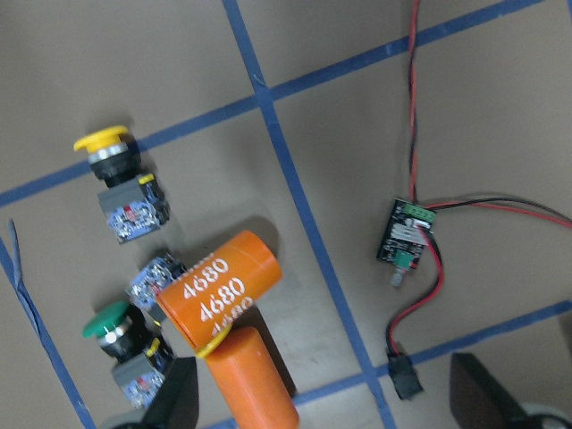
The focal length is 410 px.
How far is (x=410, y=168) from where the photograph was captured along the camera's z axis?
31.9 cm

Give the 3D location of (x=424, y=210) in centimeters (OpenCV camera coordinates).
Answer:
(10.4, -0.4, 31.4)

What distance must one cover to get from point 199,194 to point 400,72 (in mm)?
177

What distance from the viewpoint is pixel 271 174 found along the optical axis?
1.049ft

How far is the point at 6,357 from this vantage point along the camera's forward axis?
344 mm

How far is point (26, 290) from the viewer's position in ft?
1.095

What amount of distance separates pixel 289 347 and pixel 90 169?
0.212m

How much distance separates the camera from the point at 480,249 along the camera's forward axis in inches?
13.04

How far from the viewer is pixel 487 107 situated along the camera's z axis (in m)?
0.312

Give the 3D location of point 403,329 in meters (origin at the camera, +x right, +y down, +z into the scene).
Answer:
(0.095, 0.093, 0.342)

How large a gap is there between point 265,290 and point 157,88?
169 millimetres

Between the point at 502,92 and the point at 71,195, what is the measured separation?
33.8cm

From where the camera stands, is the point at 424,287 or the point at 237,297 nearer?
the point at 237,297

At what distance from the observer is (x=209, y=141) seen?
315 millimetres

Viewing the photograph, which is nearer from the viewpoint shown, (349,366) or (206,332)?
(206,332)

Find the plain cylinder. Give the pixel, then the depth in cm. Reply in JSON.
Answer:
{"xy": [254, 384], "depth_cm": 31.0}

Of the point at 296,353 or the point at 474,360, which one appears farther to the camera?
the point at 296,353

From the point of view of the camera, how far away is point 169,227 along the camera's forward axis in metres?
0.326
